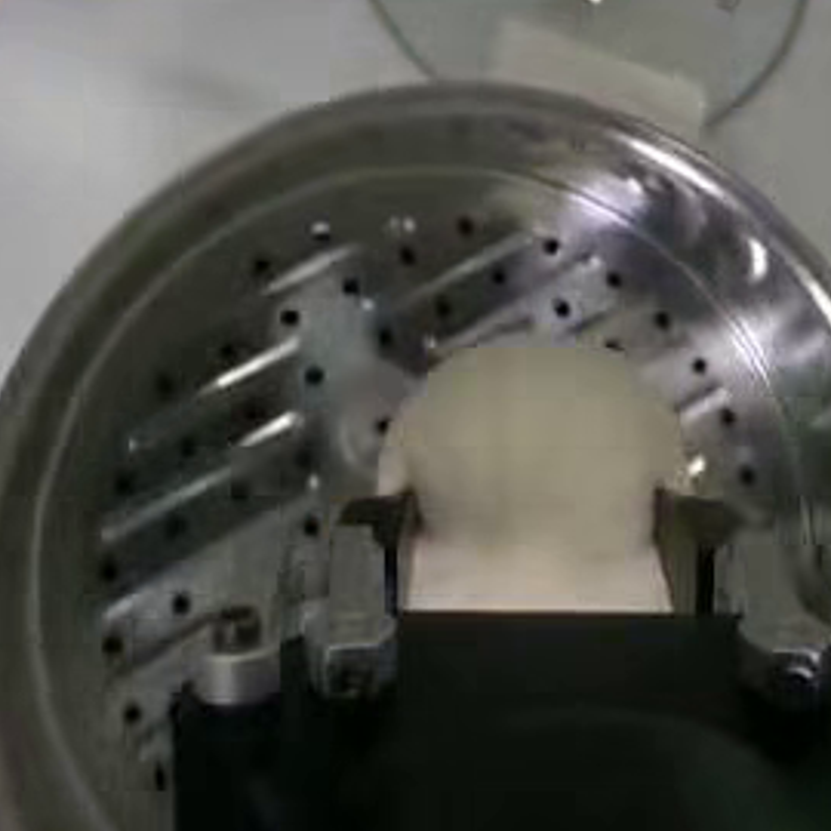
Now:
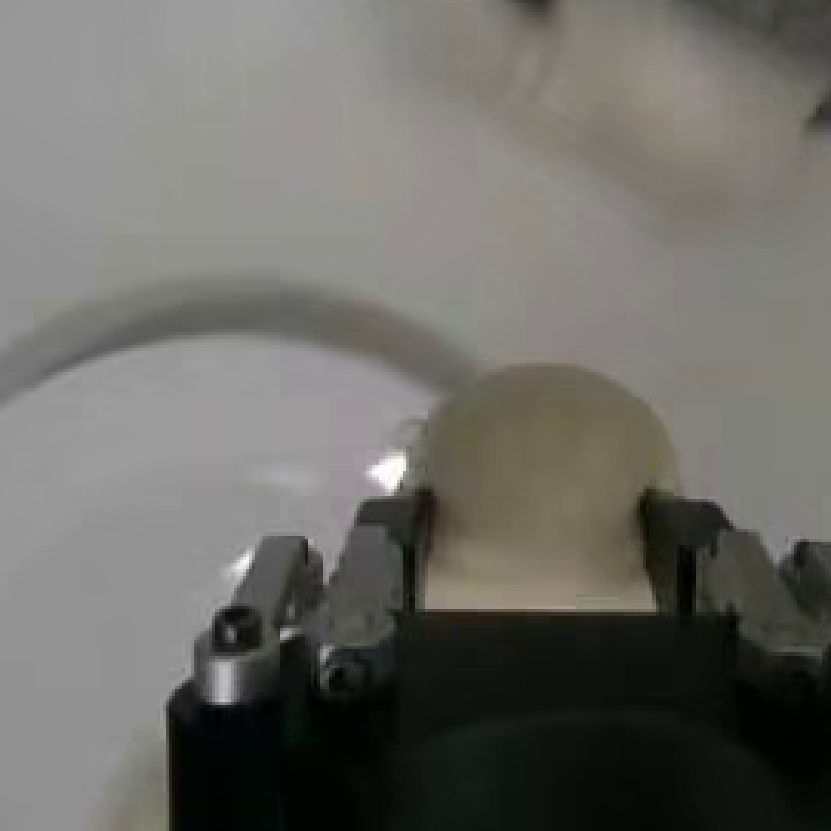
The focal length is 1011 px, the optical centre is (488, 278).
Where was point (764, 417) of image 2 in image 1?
out of view
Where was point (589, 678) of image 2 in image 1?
on the gripper
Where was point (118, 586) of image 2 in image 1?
out of view
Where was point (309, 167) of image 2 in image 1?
out of view
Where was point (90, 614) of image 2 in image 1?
out of view
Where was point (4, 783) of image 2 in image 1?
out of view
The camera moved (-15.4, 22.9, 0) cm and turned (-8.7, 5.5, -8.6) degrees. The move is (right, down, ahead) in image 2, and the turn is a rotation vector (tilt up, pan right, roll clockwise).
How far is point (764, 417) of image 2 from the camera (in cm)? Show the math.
Same point in image 1: out of view, so can't triangulate
Depth ≈ 53.2 cm
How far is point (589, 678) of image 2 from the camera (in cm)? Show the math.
Same point in image 1: it moves with the camera, so can't triangulate
Depth ≈ 14.8 cm
